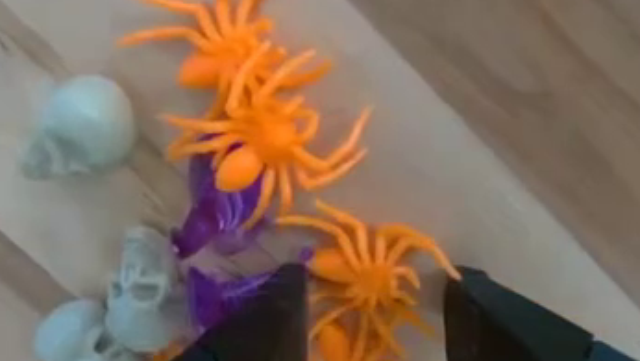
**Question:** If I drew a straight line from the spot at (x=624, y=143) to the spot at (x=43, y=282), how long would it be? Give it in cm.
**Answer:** Looks like 11.7 cm.

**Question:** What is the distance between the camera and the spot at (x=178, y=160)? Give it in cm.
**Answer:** About 11.0 cm.

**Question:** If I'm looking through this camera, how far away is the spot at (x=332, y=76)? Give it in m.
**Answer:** Its depth is about 0.097 m.

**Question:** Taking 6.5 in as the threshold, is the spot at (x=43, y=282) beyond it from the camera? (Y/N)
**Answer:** N.

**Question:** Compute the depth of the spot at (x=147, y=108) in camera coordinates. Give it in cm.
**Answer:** About 10.7 cm.

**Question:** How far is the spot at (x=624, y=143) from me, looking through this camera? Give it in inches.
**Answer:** Somewhere near 3.6 in.

